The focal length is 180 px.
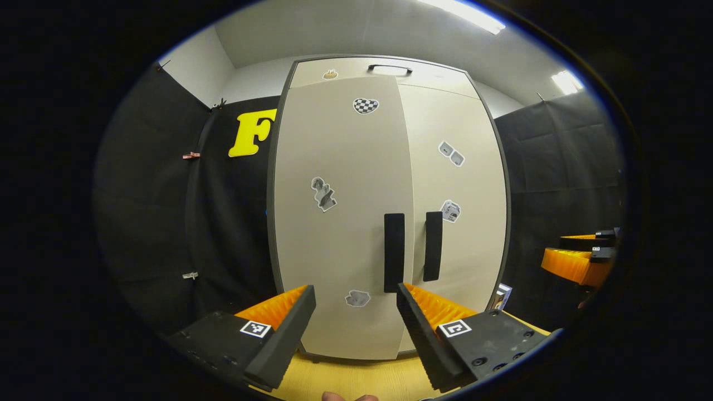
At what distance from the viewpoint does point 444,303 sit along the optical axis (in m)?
0.10

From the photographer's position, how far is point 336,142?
0.912 feet

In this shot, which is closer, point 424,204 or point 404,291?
point 404,291

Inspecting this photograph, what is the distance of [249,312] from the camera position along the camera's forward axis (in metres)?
0.08

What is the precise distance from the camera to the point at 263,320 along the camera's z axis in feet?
0.25

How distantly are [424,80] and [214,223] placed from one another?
3.631 ft

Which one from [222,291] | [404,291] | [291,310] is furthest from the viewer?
[222,291]

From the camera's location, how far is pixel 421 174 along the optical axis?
29.3 centimetres

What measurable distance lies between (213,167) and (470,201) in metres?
1.11

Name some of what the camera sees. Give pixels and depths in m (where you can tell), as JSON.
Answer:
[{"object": "black vertical handle", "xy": [394, 252]}, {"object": "light wooden table", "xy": [356, 379]}, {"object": "tall beige cabinet", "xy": [345, 184], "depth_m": 0.272}]

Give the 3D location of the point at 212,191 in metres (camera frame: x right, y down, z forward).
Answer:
(-0.764, -0.075, 0.721)

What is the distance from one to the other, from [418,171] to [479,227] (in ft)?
0.58

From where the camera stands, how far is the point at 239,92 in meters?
0.78

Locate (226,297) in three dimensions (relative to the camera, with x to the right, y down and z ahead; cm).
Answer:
(-77.3, 63.3, 70.6)

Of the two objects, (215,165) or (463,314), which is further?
(215,165)

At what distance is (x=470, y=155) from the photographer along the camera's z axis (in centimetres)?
29.8

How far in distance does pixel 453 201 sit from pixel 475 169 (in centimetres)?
10.0

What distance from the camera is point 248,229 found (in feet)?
2.59
